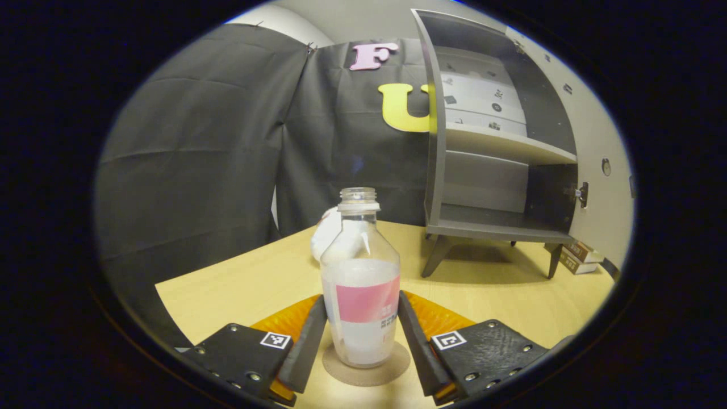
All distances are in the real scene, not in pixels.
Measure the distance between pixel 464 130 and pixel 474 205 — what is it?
35.1cm

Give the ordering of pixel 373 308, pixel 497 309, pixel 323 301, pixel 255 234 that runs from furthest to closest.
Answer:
pixel 255 234 → pixel 497 309 → pixel 323 301 → pixel 373 308

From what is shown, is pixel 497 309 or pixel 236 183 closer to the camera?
pixel 497 309

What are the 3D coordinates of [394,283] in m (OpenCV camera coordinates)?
(0.021, 0.058, 0.111)

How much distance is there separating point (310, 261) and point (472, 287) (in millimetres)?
377

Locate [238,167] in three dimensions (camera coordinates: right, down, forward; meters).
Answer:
(-0.561, -0.202, 0.668)

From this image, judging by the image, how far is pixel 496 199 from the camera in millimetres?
481

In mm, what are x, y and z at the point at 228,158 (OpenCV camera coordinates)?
(-592, -246, 615)

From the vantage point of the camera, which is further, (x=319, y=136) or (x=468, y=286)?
(x=319, y=136)

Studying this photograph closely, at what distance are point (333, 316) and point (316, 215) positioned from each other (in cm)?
84.6

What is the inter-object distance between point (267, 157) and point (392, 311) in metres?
0.915

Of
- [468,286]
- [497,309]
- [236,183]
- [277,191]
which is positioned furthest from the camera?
[277,191]

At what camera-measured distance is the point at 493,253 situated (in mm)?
438

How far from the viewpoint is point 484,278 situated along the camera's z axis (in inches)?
12.44

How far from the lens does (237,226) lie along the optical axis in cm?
69.7

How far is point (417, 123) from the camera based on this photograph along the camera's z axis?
0.667 meters

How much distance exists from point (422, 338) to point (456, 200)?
548 millimetres

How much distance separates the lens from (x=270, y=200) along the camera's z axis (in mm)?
838

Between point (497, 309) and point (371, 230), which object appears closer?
point (371, 230)

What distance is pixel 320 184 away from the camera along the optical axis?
88.9 centimetres

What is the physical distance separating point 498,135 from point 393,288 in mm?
338

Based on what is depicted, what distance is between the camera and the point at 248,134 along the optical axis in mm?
672

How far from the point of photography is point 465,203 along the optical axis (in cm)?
52.6
